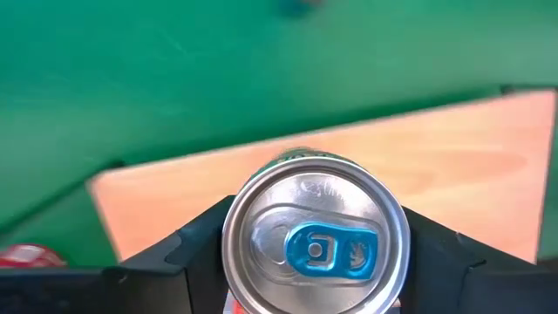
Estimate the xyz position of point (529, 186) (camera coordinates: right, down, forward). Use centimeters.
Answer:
(24.2, 2.6, 27.3)

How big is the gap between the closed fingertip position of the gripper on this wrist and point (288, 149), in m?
0.128

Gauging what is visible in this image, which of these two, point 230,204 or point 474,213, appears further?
point 474,213

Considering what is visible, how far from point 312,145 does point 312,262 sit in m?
0.159

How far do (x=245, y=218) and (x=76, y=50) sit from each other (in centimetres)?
24.6

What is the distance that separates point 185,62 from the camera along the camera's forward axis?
24.9 centimetres

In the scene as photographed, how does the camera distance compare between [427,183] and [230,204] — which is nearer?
[230,204]

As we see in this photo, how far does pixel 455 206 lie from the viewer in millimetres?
269

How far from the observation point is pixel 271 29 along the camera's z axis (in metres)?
0.249

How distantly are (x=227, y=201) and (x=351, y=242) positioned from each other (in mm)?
43

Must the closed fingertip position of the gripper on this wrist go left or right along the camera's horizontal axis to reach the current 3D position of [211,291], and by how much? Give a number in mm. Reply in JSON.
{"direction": "left", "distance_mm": 29}

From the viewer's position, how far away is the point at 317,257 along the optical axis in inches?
3.34

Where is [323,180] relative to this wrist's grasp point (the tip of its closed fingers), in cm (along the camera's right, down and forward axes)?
(0.3, -1.3, -2.2)

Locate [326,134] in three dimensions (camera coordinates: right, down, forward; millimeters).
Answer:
(38, -21, 236)

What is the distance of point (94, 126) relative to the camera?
25.4cm

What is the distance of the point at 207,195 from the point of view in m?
0.238

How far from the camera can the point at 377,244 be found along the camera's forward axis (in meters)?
0.084

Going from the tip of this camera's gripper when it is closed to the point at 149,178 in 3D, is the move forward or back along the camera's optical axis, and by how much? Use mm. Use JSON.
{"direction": "forward", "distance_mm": 119}

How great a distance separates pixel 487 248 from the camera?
2.64 inches

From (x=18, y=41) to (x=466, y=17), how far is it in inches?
15.56

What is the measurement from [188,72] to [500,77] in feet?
1.016

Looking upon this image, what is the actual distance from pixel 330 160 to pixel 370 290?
0.041 metres

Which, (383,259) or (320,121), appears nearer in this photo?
(383,259)

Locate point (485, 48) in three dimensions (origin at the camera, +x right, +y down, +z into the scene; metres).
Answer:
(0.202, -0.111, 0.277)

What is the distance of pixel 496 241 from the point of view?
28.7cm
